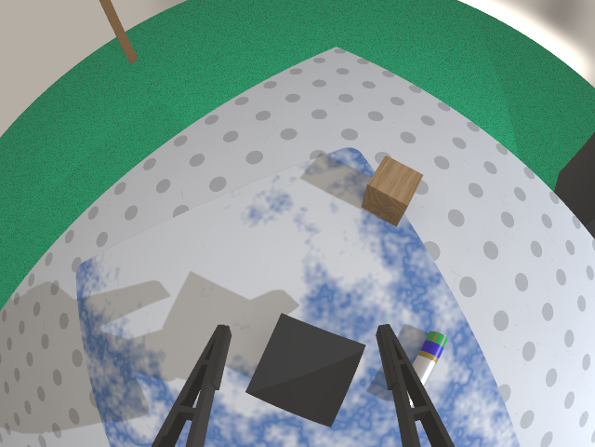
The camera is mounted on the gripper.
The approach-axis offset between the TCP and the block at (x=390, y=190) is 75mm.
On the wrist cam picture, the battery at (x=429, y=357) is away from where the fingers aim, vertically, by 26mm down.
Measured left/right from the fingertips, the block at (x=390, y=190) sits 58mm to the right.
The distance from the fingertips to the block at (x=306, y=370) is 21mm.
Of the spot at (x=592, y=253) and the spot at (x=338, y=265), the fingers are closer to the spot at (x=338, y=265).
